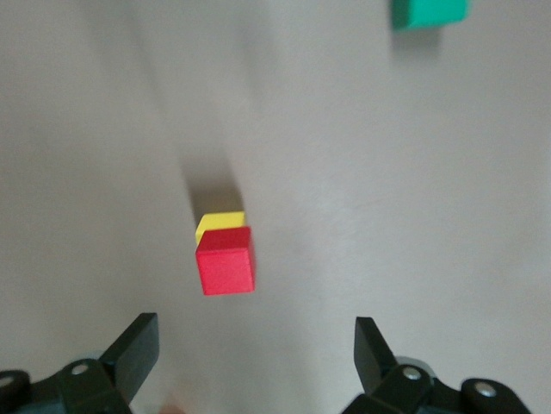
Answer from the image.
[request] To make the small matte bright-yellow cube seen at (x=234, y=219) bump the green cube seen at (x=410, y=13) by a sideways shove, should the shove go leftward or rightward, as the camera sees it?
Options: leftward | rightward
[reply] rightward
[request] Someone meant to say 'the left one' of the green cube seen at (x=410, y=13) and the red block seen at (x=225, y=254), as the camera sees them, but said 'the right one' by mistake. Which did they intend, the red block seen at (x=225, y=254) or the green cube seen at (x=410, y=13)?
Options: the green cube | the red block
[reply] the red block
